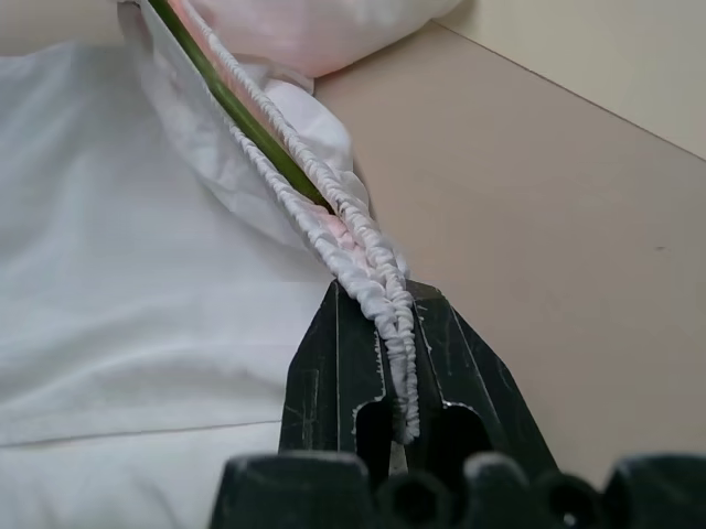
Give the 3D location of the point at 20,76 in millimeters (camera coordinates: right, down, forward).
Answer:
(-220, -125, 288)

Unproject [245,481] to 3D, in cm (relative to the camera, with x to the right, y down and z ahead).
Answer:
(-1.2, 2.4, 4.9)

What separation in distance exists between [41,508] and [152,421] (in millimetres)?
40

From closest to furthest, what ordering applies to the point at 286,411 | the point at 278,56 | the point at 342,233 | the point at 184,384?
1. the point at 286,411
2. the point at 342,233
3. the point at 184,384
4. the point at 278,56

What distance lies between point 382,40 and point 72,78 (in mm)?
204

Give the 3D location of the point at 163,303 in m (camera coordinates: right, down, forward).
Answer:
(-0.080, 0.017, 0.189)

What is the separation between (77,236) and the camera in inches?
8.43

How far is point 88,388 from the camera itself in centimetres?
16.4

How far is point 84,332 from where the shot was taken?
0.593 feet

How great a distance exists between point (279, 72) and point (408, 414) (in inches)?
9.57

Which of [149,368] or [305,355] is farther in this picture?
[149,368]

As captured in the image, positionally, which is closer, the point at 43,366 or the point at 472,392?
the point at 472,392

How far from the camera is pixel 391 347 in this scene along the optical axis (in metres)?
0.068

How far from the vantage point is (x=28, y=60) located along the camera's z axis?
300mm

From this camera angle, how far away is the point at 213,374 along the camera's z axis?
166 millimetres

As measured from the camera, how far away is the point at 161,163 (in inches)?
9.45

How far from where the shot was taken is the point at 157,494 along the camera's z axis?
142mm

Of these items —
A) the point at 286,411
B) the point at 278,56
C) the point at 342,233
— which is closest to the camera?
the point at 286,411

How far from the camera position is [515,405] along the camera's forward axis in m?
0.061

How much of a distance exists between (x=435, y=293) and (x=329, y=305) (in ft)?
0.061

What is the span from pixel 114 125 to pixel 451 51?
22.2 centimetres

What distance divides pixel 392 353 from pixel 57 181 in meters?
0.244

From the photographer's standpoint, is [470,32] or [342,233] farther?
[470,32]
